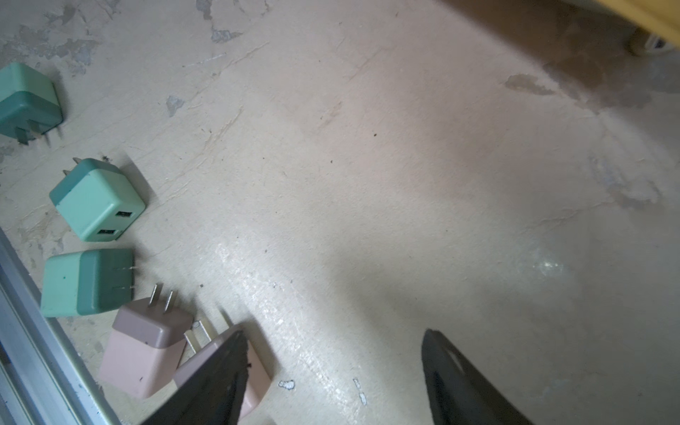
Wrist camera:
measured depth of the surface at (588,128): 6.6 in
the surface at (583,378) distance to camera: 5.8 in
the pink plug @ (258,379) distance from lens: 6.2 in
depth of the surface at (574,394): 5.8 in
